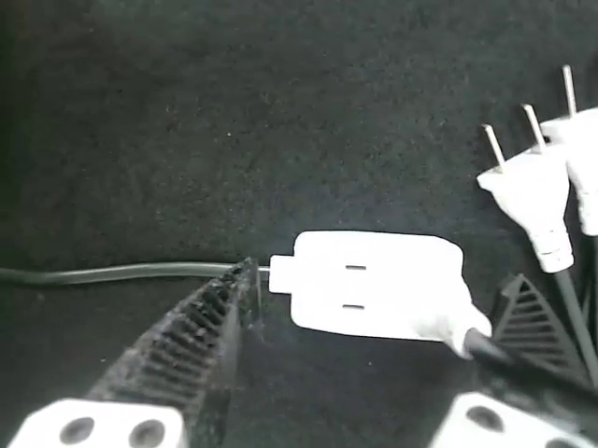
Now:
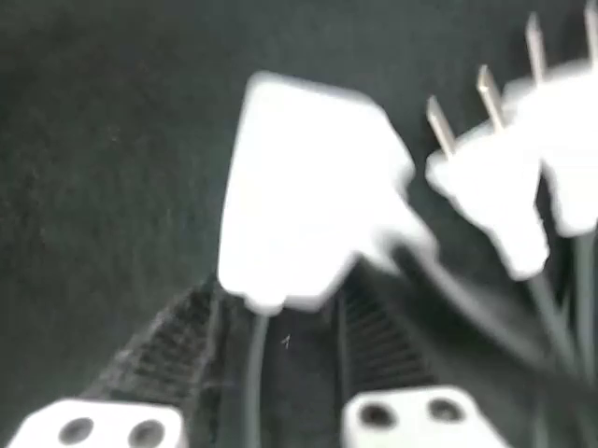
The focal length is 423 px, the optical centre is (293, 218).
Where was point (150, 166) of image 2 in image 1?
[256, 159]
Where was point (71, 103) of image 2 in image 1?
[201, 105]
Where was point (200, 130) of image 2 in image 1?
[300, 132]
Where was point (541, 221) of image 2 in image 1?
[570, 221]
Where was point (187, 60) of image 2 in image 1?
[297, 76]
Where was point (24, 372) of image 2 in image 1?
[114, 340]
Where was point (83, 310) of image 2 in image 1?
[179, 282]
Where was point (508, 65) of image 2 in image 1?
[545, 94]
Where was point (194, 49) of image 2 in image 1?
[304, 69]
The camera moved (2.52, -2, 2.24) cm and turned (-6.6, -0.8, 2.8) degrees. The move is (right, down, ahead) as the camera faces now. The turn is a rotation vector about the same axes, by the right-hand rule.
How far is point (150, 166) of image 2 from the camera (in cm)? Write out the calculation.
In image 1: (256, 159)
Lens distortion: small
With the camera's turn undone = (256, 159) rotated by (6.6, 0.8, -2.8) degrees = (257, 110)
Disparity in x = 257 - 150 = 107 px
Pixels from centre = 257 - 293 = -36 px
Depth = (focal length × move right - pixels from centre × move ahead) / disparity = (423 × 2.52 - (-36) × 2.24) / 107 = (1065.96 - (-80.64)) / 107 = 1146.6 / 107 = 10.7 cm
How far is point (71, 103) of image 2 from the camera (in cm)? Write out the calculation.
In image 1: (201, 105)
Lens distortion: small
With the camera's turn undone = (201, 105) rotated by (6.6, 0.8, -2.8) degrees = (197, 56)
Disparity in x = 197 - 71 = 126 px
Pixels from centre = 197 - 293 = -96 px
Depth = (focal length × move right - pixels from centre × move ahead) / disparity = (423 × 2.52 - (-96) × 2.24) / 126 = (1065.96 - (-215.04)) / 126 = 1281 / 126 = 10.2 cm
